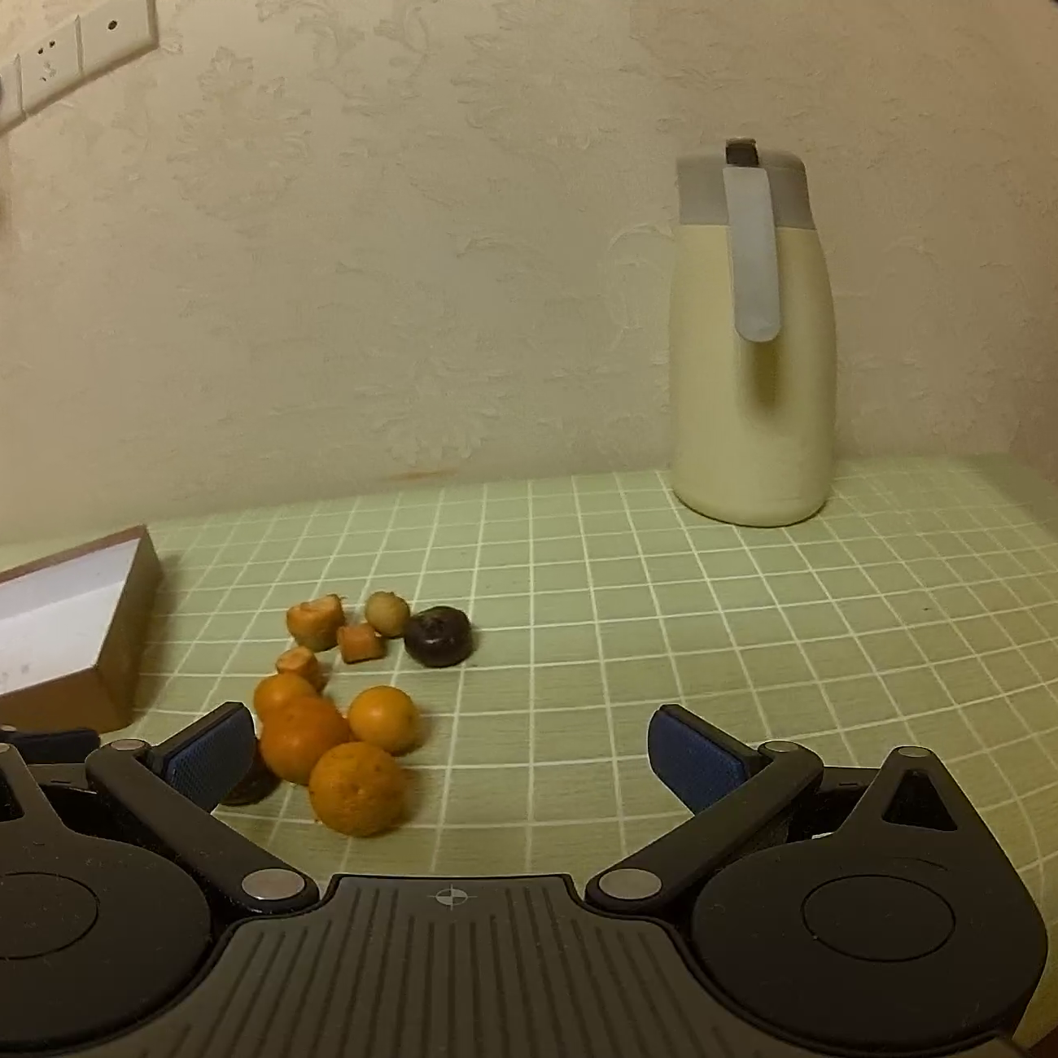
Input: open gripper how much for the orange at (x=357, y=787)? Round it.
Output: 4 cm
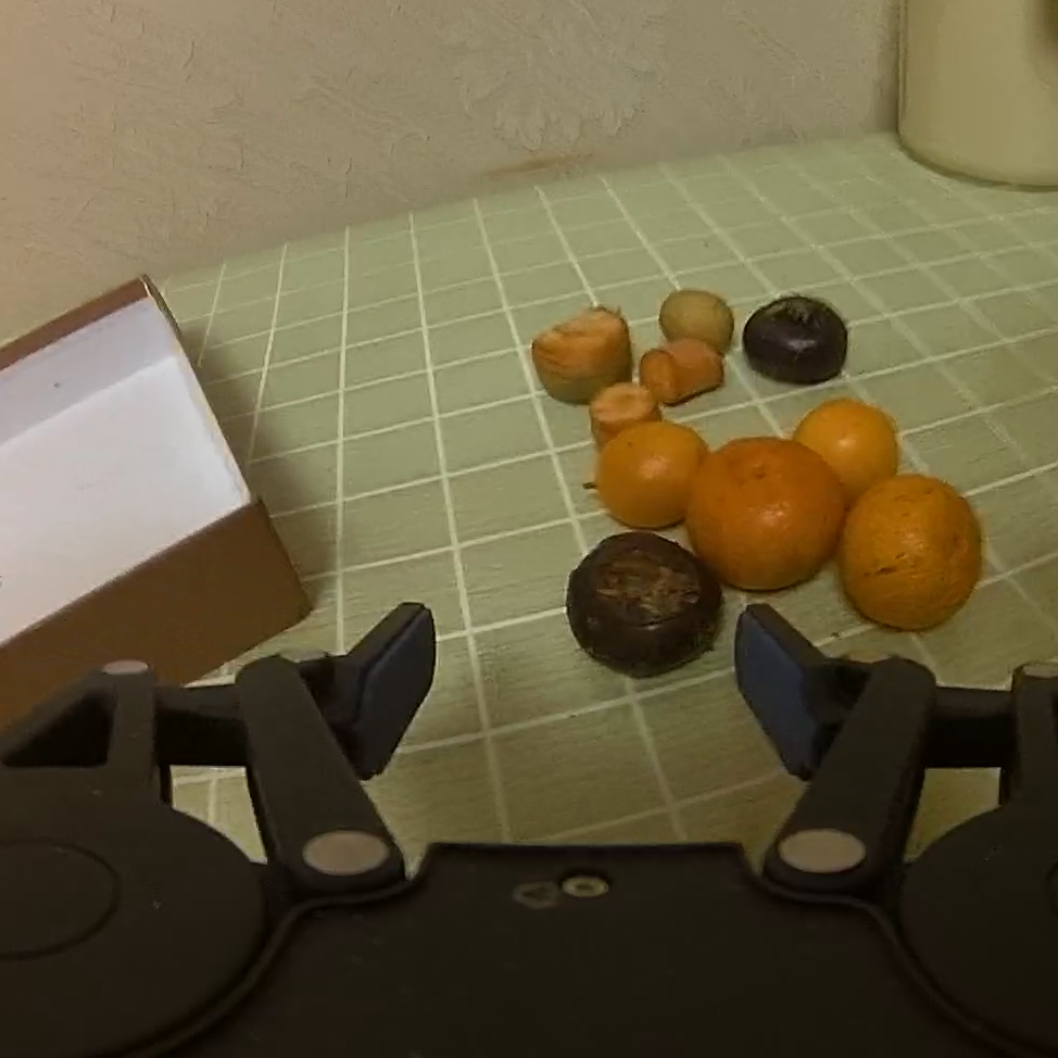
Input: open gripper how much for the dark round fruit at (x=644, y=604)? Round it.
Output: 4 cm
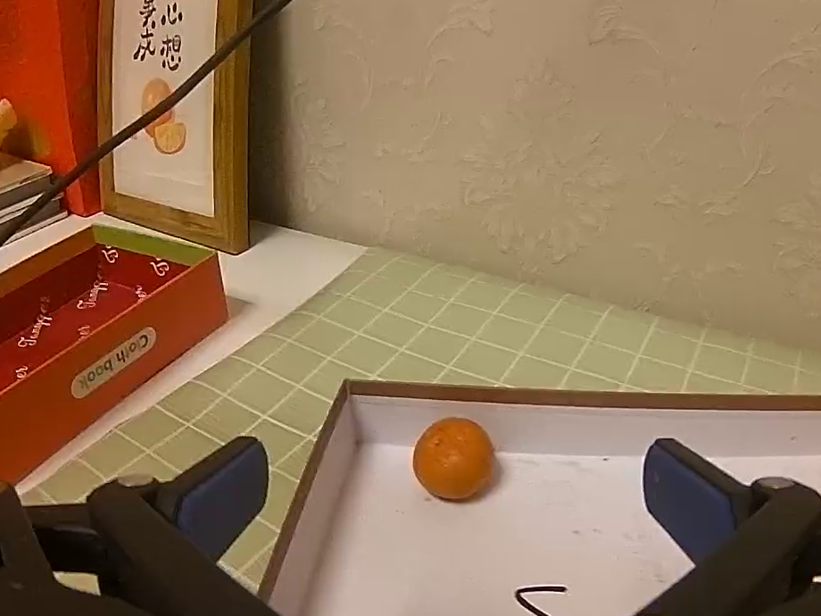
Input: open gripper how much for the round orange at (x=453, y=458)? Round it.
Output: 4 cm
